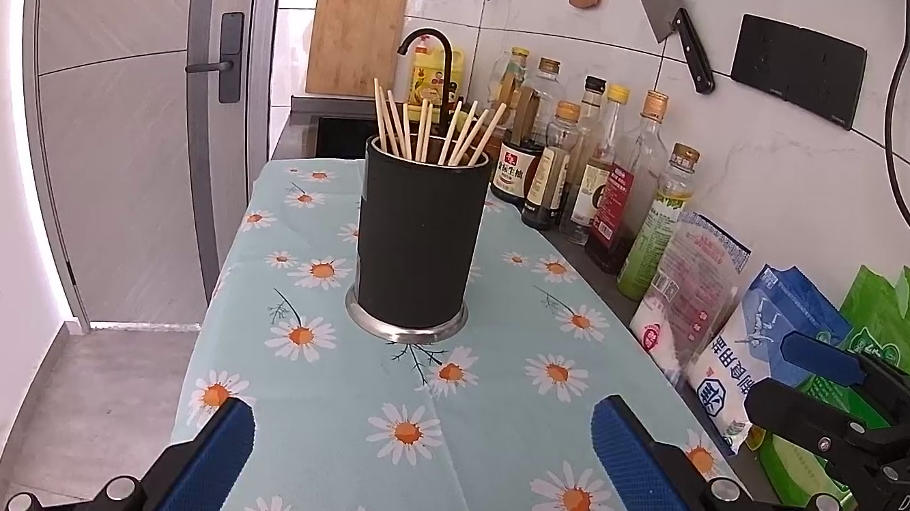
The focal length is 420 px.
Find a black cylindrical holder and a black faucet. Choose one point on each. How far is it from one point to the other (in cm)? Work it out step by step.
Black cylindrical holder: pixel (421, 213), depth ~ 31.7 cm
Black faucet: pixel (421, 32), depth ~ 91.3 cm
Gap in the image plane ~ 57.1 cm
Depth gap = 91.3 - 31.7 = 59.6 cm
Total distance = sqrt(gap in the image plane**2 + depth gap**2) = sqrt(57.1**2 + 59.6**2) = 82.5 cm
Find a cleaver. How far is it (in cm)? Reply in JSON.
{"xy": [667, 16], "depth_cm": 42.2}
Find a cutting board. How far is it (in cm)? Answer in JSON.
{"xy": [360, 13], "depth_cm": 99.5}
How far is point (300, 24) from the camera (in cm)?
99.2
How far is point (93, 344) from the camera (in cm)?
132.5
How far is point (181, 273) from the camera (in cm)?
136.3
